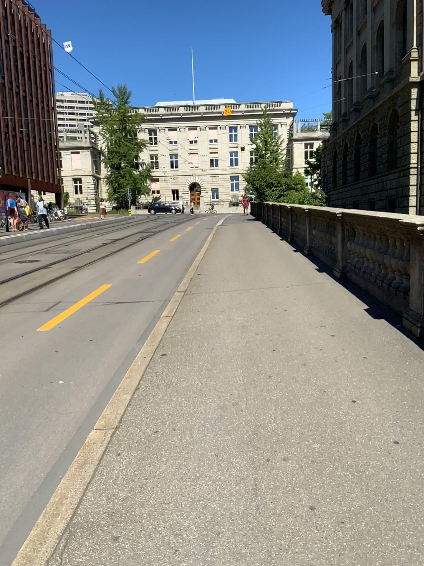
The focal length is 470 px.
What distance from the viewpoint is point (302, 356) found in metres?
3.94

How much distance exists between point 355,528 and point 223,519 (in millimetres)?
558

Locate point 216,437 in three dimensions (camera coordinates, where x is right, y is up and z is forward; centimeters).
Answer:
(2, -91, 276)

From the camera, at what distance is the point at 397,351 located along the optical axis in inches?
156

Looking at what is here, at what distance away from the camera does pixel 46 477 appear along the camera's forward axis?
255 centimetres

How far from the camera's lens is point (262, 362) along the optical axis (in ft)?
12.7

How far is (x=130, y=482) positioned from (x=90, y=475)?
0.24 m

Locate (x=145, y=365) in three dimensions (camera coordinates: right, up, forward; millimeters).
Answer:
(-580, -720, 4070)

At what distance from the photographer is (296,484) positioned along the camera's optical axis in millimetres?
2273

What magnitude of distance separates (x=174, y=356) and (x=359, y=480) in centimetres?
221

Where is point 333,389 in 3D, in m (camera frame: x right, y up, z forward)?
(0.84, -0.75, 3.30)

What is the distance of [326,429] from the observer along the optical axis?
2773 mm

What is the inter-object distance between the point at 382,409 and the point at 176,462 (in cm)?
134

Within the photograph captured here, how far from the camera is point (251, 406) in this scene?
3129 millimetres

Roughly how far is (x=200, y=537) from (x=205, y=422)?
3.29ft

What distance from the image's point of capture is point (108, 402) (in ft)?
11.0

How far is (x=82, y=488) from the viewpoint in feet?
7.75
